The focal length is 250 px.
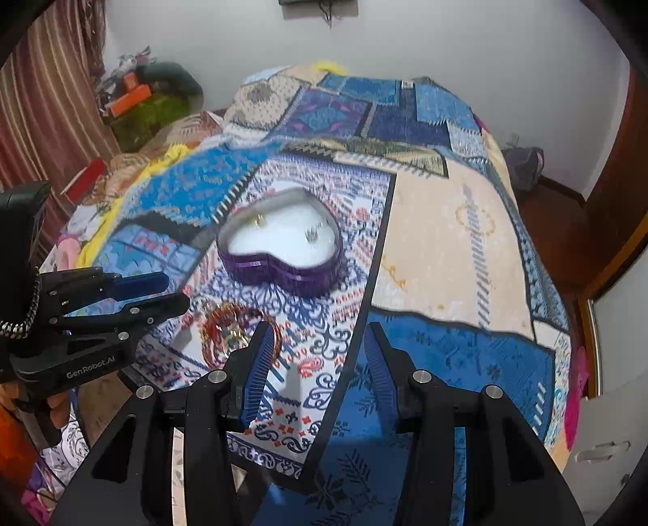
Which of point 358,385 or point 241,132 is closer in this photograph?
point 358,385

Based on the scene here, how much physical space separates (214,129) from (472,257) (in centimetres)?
107.8

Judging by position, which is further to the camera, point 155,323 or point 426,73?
point 426,73

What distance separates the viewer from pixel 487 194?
0.914 feet

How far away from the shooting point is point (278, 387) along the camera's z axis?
142mm

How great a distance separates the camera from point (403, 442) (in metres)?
0.102

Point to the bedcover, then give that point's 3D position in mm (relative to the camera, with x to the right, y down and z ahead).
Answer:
(438,251), at (117, -16, 219)

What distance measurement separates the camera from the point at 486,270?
0.200m

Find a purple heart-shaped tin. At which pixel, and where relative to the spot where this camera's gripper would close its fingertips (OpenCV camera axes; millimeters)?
[283,277], offset (-24, -29, 52)

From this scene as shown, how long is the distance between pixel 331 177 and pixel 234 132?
0.365 m

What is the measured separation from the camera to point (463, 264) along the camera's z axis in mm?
208

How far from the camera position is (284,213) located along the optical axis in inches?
8.79

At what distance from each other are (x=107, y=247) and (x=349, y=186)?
0.318m

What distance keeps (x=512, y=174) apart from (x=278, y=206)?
4.515ft

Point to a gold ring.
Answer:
(258, 220)

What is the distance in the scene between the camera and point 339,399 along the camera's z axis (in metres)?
0.130

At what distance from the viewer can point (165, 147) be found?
34.84 inches

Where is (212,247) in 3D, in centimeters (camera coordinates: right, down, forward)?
(-10.6, -2.1, 24.3)

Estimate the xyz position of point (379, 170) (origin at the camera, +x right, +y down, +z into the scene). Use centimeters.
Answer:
(8.2, -12.3, 29.4)

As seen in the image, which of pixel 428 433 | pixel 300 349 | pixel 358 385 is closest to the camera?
pixel 428 433
